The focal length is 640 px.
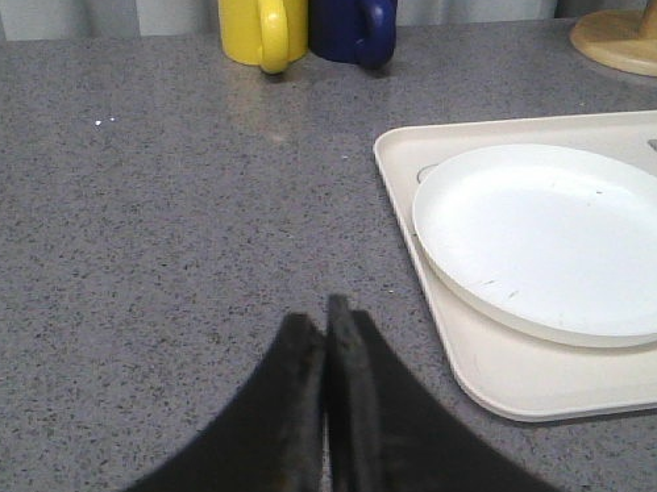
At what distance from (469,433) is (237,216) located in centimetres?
36.6

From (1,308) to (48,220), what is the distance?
0.264 ft

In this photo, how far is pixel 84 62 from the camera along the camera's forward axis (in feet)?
2.023

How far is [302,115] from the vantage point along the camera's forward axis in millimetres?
542

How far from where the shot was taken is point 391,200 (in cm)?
43.4

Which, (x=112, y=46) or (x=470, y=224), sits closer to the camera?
(x=470, y=224)

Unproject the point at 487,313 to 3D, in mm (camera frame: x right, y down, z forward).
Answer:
(89, 38, 364)

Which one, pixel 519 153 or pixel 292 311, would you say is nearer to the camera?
pixel 292 311

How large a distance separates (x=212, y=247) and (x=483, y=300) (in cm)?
16.9

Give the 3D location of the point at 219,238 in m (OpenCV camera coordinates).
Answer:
(-0.071, -0.005, 0.416)

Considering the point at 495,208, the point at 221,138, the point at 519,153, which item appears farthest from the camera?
the point at 221,138

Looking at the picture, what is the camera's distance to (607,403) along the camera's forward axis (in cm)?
31.6

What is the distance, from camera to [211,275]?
1.282 feet

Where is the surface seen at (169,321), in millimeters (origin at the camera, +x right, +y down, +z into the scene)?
(-89, 42, 362)

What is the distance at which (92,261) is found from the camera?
400mm

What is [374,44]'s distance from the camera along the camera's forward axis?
1.896 feet

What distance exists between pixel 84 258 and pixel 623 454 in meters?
0.313

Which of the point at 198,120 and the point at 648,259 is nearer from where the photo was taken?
the point at 648,259

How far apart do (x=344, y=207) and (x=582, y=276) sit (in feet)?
0.517

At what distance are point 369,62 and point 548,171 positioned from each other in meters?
0.215

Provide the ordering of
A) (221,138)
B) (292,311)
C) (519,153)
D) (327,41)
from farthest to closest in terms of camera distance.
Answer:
(327,41) > (221,138) > (519,153) > (292,311)

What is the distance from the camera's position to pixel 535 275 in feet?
1.279

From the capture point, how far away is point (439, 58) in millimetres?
632
